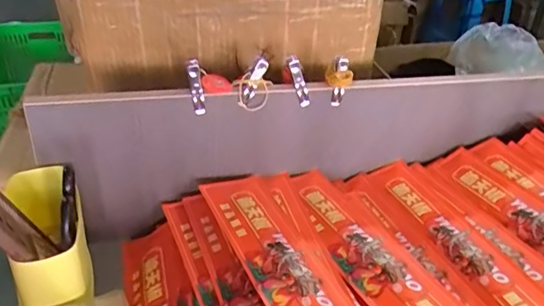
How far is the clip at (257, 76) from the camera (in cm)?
56.7
